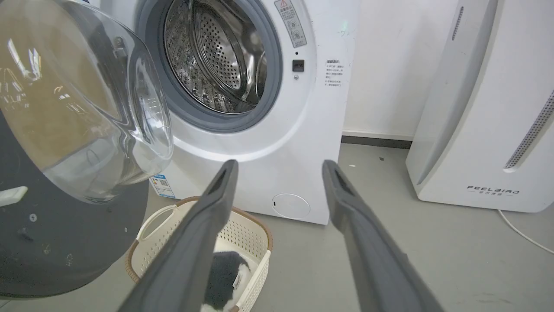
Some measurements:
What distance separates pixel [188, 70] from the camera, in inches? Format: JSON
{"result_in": 28.9}
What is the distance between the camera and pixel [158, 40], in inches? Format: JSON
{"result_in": 19.4}
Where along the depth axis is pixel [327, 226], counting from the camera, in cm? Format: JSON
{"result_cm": 66.8}
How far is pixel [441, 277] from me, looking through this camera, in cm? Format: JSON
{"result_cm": 52.3}
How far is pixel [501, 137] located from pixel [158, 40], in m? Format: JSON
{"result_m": 0.872}
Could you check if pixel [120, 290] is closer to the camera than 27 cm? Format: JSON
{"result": false}
